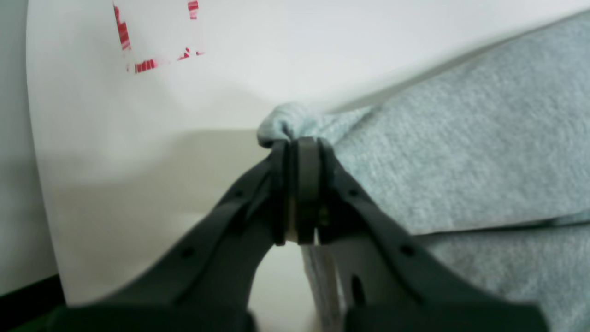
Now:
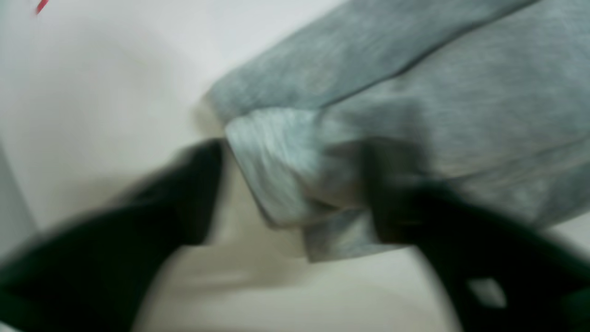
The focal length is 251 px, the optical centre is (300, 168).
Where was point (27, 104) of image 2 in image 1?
[90, 142]
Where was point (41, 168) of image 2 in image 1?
[80, 203]
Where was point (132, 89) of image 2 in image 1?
[212, 165]
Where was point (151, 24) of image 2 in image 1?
[250, 120]
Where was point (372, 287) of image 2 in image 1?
out of view
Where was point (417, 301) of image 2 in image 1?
out of view
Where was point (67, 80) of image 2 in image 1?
[145, 137]
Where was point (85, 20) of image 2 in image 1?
[184, 96]
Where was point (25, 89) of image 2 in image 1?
[92, 129]
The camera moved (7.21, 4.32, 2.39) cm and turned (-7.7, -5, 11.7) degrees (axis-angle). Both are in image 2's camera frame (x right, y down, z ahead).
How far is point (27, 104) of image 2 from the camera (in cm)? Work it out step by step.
In image 1: (90, 142)
Lens distortion: too large to triangulate
Depth by eye: about 23.6 cm
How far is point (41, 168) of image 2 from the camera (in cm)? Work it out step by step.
In image 1: (80, 203)
Lens distortion: small
Without the rotation = (80, 203) rotated by (7.7, 5, -11.7) degrees = (127, 206)
Parallax in x = 127 - 41 = 86 px
Pixels from centre = 127 - 300 = -173 px
Depth = (focal length * move right - pixels from centre * move ahead) / parallax = (251 * 7.21 - (-173) * 2.39) / 86 = (1809.71 - (-413.47)) / 86 = 2223.18 / 86 = 25.9 cm
